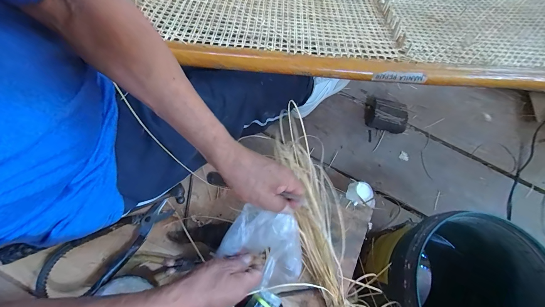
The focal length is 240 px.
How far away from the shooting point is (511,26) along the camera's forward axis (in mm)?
511

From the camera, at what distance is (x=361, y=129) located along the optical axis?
824 millimetres

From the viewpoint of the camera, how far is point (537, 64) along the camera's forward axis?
437 mm

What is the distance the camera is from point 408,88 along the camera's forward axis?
855 mm

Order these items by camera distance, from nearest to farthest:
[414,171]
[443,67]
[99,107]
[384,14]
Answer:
[99,107]
[443,67]
[384,14]
[414,171]

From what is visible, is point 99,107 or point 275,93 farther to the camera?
point 275,93

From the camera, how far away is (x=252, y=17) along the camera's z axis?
47.5cm

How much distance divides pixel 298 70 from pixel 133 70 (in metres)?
0.24

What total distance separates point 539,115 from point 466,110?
229 millimetres

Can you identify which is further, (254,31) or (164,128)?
(254,31)

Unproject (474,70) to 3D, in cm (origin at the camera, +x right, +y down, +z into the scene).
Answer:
(34.6, -14.2, 41.5)

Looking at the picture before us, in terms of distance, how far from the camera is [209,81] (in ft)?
1.33

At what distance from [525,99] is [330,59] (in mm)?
936

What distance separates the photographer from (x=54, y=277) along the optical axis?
1.314ft

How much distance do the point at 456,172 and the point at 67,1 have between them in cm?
99.3

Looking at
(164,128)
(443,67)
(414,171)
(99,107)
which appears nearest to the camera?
(99,107)

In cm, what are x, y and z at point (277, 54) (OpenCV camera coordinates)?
(0.8, -16.6, 40.7)

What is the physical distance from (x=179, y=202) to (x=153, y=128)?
148 millimetres

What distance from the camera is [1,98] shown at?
0.721 ft

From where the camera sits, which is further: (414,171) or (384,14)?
(414,171)

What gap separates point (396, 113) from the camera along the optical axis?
31.57 inches

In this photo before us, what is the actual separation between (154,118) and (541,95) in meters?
1.17

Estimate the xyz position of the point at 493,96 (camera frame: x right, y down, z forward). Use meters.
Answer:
(0.789, -0.201, 0.863)
